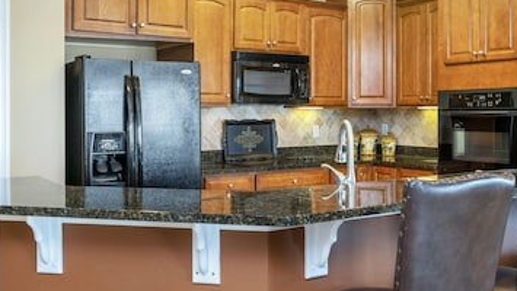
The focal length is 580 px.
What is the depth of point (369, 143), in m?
5.46
